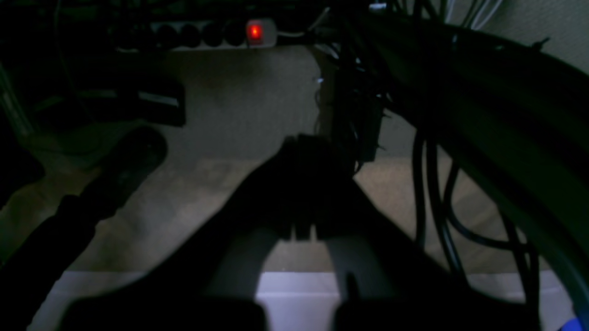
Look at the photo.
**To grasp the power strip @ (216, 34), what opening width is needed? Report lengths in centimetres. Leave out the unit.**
5.0

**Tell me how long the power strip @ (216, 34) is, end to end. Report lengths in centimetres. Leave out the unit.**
23.4

